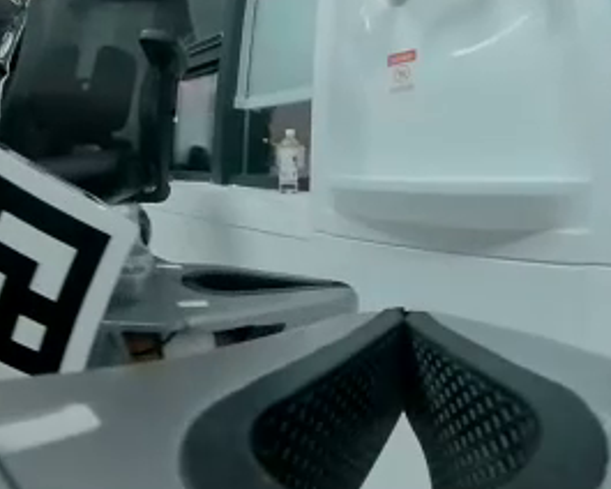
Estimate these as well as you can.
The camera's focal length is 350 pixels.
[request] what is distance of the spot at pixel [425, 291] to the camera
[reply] 28.5 centimeters
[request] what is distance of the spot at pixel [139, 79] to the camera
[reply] 91.4 centimeters
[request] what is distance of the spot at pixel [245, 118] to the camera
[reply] 154.8 centimeters
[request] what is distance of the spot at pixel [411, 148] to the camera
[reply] 30.0 centimeters
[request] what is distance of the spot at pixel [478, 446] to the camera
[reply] 7.4 centimeters
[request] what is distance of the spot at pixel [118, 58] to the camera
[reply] 89.9 centimeters
